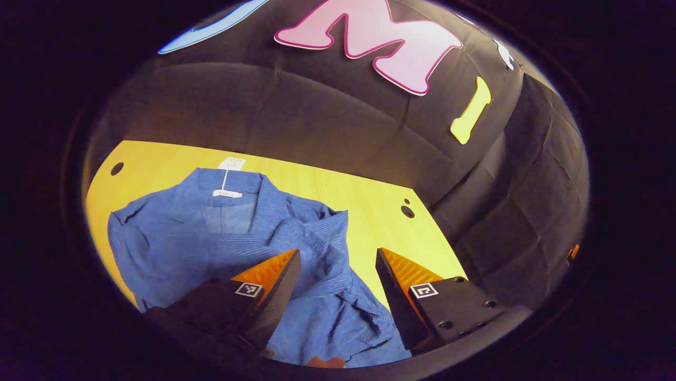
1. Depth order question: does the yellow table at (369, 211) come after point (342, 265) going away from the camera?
Yes.
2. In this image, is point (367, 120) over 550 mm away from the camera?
No.
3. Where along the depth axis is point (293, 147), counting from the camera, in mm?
Looks like 378 mm.
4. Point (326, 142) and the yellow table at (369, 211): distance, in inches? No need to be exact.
approx 8 in
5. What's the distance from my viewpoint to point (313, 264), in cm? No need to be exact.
The camera is 23 cm from point (313, 264).
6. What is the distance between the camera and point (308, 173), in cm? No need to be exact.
Maybe 42 cm.
